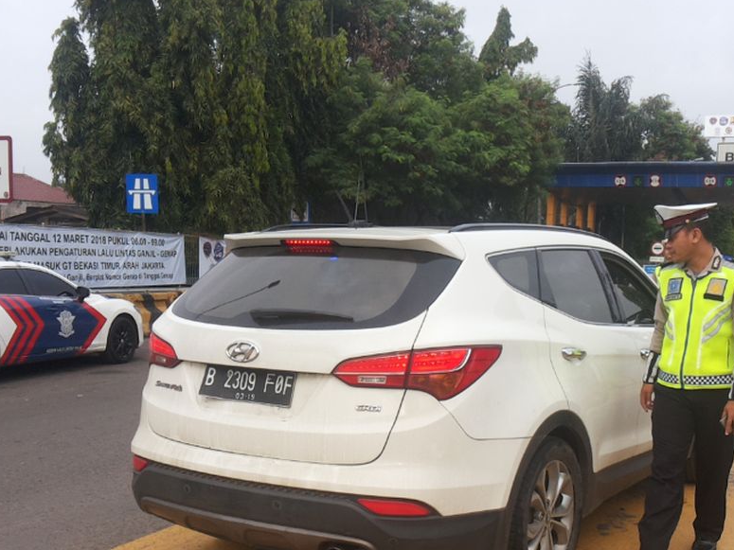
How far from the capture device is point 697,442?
426cm

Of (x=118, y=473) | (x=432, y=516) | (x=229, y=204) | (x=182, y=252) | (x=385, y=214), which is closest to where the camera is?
(x=432, y=516)

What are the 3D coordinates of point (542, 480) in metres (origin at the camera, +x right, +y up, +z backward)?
(0.77, -0.91, -3.81)

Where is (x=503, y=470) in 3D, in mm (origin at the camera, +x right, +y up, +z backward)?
(554, -798, -3511)

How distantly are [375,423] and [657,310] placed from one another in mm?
1890

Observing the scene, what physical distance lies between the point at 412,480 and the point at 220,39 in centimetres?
2044

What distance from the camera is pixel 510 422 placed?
140 inches

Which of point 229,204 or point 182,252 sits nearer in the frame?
point 182,252

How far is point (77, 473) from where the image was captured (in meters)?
6.23

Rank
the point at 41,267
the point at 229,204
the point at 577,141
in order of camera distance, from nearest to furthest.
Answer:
1. the point at 41,267
2. the point at 229,204
3. the point at 577,141

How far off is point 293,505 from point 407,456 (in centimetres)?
50

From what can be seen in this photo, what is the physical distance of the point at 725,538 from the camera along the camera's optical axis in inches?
188

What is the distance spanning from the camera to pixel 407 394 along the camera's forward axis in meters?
3.38

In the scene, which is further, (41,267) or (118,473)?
(41,267)

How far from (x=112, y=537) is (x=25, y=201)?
4763 cm

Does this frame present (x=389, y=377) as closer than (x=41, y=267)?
Yes

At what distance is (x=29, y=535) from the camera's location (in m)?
4.91

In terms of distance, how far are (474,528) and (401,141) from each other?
76.9ft

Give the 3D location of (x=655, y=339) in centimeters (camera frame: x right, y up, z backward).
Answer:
(149, -33, -442)

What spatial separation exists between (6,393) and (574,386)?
7.46 m

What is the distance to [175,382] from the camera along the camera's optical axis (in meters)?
3.95

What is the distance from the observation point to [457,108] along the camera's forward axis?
2930 cm

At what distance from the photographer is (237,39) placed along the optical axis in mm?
22235
